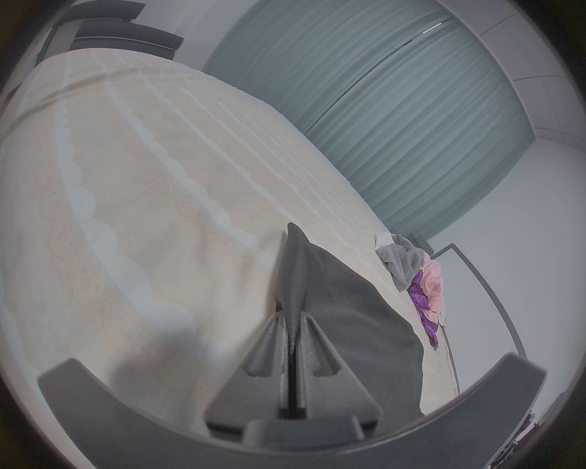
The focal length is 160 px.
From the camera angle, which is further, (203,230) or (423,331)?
(423,331)

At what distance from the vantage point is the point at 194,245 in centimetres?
9.0

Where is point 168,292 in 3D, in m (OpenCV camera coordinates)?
(-0.063, 0.029, 0.065)

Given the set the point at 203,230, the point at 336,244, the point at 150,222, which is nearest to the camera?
the point at 150,222

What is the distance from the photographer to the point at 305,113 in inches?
49.36

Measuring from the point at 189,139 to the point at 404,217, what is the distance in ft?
5.963

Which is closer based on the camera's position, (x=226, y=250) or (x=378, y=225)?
(x=226, y=250)

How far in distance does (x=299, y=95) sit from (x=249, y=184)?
1.606 meters

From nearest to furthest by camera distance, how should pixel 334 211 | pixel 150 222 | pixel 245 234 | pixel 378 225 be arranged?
pixel 150 222, pixel 245 234, pixel 334 211, pixel 378 225

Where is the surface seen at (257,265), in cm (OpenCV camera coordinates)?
(-2.6, 2.3, 11.7)

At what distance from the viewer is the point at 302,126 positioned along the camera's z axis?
4.328 feet

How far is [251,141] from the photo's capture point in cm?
25.5

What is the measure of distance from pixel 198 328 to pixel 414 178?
1.770 metres

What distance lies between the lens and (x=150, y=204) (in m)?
0.080

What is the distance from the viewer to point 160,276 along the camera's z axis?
0.066 meters

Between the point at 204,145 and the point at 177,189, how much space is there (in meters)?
0.088

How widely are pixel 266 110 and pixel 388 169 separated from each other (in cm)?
119.5

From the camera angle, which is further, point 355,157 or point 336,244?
point 355,157

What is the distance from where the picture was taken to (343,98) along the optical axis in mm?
1099

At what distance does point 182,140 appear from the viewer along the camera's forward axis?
13.3cm

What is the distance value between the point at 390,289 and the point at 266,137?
0.454 meters

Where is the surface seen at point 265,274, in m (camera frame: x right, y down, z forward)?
(-0.020, 0.030, 0.116)

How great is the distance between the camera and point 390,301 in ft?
0.897
